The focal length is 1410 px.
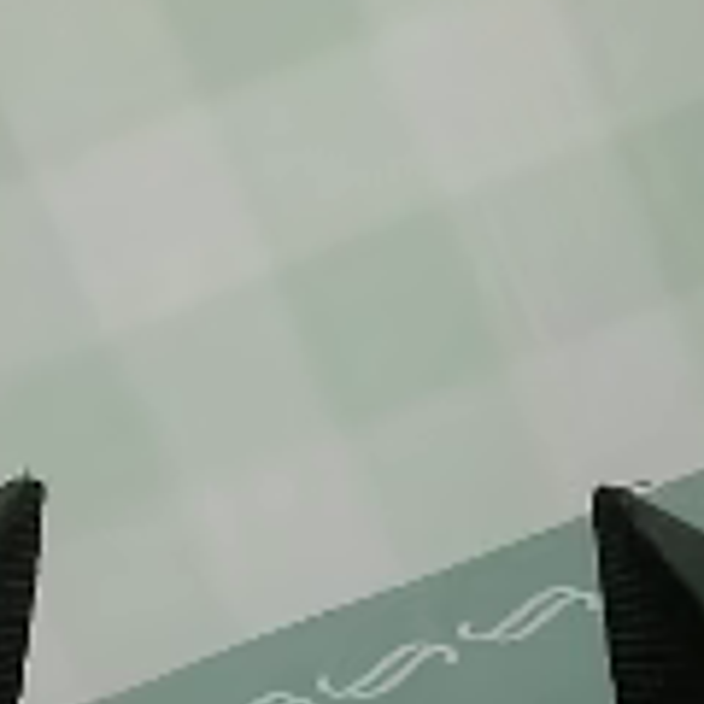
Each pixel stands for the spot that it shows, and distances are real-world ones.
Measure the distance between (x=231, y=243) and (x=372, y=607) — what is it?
90 millimetres

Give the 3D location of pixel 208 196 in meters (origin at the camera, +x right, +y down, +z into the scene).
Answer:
(-0.031, -0.034, 0.303)

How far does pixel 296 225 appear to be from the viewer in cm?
30.5

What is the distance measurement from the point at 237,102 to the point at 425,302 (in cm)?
5.9

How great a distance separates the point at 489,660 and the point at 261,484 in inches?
2.66

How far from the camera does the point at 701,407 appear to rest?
0.315 metres

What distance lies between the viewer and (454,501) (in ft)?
1.048

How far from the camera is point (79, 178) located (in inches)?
11.91

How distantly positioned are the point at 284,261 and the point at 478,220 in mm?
43

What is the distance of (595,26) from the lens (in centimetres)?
29.6

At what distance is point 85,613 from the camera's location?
0.325 meters

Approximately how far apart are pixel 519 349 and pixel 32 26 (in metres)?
0.126

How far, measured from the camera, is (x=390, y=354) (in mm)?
312

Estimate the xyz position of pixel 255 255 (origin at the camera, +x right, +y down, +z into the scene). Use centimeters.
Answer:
(-2.1, -2.1, 30.6)

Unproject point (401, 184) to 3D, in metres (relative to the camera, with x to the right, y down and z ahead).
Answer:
(0.011, -0.036, 0.303)

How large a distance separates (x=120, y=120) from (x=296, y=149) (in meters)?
0.038

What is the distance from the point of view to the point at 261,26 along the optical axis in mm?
296

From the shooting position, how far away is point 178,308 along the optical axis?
309mm
